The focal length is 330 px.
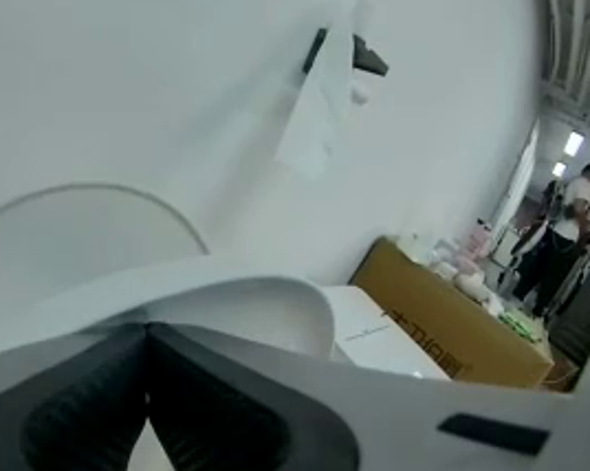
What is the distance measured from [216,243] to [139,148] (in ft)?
1.112

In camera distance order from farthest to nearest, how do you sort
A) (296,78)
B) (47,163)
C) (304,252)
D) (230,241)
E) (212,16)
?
(304,252)
(230,241)
(296,78)
(212,16)
(47,163)

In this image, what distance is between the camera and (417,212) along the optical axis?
170.3 centimetres

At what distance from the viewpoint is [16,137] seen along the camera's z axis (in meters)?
0.331

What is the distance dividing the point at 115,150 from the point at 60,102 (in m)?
0.126

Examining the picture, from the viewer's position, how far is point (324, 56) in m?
0.609

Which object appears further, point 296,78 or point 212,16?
point 296,78

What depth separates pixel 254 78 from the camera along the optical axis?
589 millimetres

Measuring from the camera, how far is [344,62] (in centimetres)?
61.5

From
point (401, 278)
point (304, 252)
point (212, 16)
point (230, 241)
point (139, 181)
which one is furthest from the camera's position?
point (401, 278)

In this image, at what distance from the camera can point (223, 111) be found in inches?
22.79

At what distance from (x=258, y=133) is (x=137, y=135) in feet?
0.891

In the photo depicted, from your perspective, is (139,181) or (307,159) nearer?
(139,181)

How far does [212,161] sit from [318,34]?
1.153ft

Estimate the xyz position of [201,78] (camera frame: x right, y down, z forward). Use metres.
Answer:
(-0.142, -0.264, 0.505)

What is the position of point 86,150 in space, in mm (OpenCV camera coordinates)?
(-310, -125, 426)

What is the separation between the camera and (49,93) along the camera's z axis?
13.16 inches

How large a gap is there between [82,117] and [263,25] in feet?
1.204

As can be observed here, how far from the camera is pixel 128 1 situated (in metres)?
0.345

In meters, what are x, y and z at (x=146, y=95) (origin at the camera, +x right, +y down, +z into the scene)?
(-0.219, -0.218, 0.450)

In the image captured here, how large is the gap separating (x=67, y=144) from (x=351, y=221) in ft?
3.218

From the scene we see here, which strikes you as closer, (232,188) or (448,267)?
(232,188)

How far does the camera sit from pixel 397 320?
1.441m
